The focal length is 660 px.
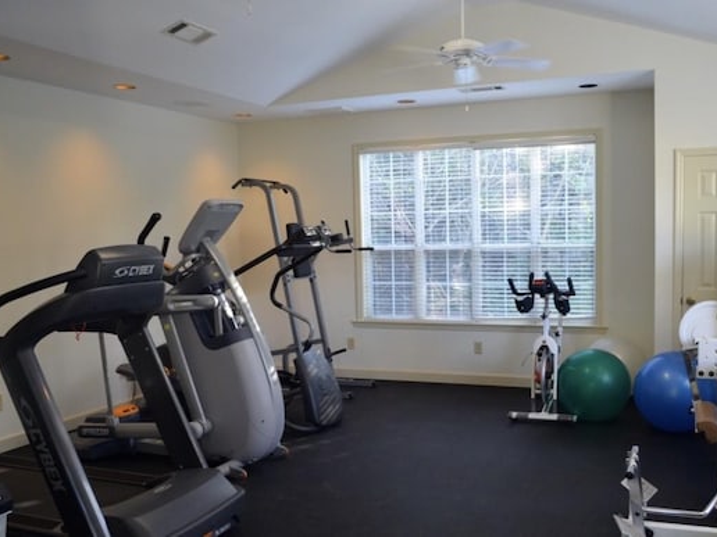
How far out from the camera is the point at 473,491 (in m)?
3.61

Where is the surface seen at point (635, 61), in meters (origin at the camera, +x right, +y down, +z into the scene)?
(2.01, -1.50, 4.68)

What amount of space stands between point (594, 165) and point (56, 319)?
455cm

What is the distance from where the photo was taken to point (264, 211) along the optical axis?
672cm

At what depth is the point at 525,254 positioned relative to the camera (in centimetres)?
582

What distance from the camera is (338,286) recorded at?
255 inches

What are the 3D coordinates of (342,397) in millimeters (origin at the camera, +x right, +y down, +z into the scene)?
(-131, 1074, 5468)

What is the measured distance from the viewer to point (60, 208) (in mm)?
4922

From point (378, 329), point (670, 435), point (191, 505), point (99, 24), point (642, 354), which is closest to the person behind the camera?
point (191, 505)

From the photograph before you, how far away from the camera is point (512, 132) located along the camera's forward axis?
225 inches

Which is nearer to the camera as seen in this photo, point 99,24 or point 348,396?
point 99,24

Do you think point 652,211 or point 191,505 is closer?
point 191,505

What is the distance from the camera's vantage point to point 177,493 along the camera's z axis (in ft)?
9.79

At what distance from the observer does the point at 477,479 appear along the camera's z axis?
378cm

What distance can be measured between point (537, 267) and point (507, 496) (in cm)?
269

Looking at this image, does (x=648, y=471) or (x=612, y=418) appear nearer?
(x=648, y=471)

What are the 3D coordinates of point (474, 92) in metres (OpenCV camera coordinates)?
(0.96, -1.45, 5.37)

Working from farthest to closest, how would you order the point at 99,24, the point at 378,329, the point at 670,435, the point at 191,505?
the point at 378,329 → the point at 670,435 → the point at 99,24 → the point at 191,505

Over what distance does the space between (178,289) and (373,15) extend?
239 cm

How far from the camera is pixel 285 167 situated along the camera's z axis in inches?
258

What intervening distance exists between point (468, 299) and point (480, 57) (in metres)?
2.74

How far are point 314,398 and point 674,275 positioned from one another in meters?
2.80

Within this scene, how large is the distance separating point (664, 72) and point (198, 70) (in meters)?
3.34
